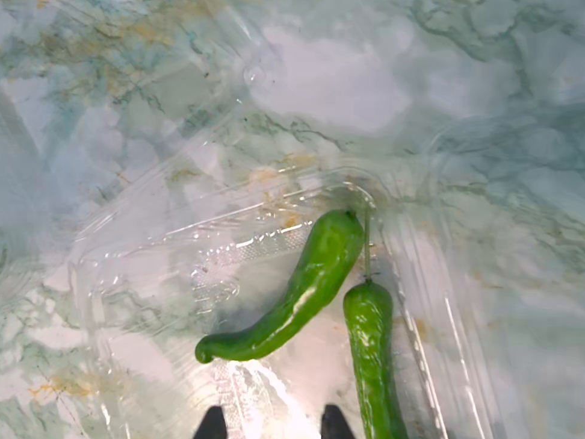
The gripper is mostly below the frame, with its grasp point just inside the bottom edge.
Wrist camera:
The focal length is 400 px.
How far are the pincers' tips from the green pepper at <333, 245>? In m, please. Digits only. 0.084
